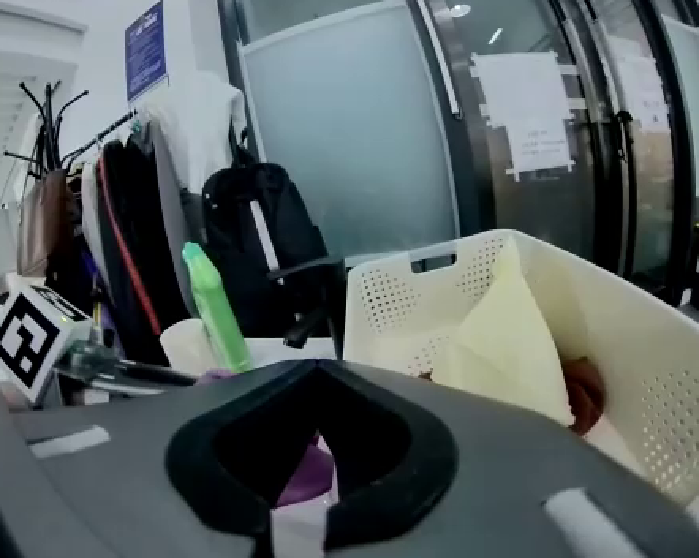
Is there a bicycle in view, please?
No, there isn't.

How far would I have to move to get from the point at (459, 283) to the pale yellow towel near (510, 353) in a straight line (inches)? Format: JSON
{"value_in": 6.8}

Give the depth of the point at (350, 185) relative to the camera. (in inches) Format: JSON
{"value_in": 42.1}

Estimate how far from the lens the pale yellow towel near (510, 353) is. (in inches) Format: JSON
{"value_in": 8.1}

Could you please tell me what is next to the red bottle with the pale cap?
The bottle is actually green, beside a white container.

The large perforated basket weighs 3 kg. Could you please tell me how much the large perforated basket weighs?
It weighs 3 kg.

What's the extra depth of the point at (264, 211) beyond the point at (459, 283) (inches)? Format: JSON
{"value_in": 9.5}

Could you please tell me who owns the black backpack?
I'm sorry, but the photo doesn't show who owns the backpack.

